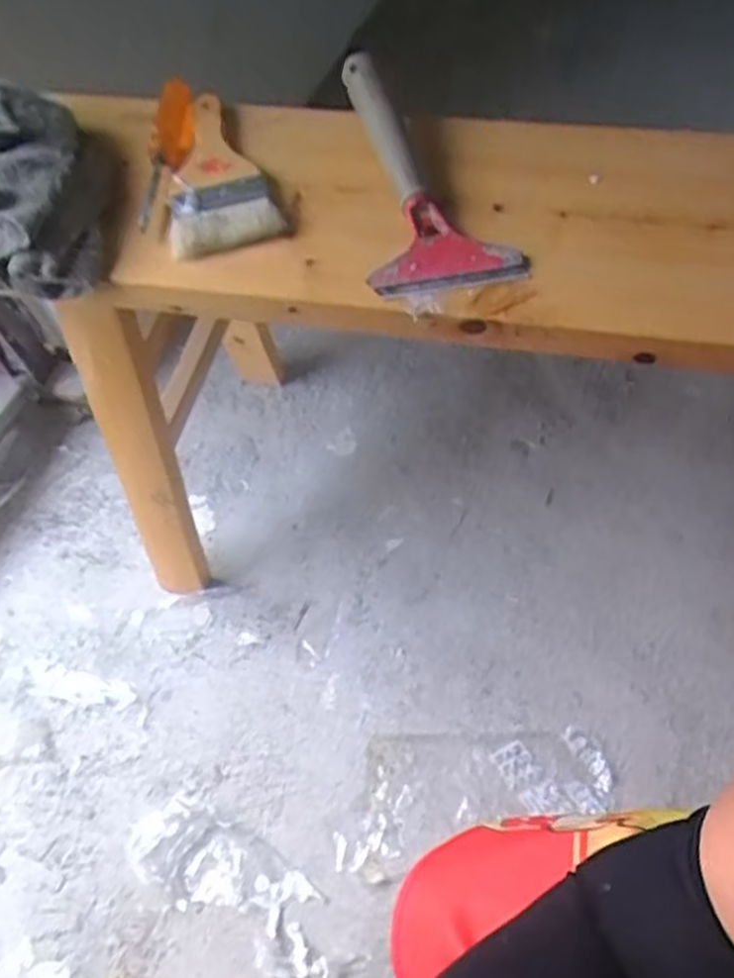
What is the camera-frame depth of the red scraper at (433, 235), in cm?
53.8
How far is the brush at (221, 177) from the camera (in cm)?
57.2
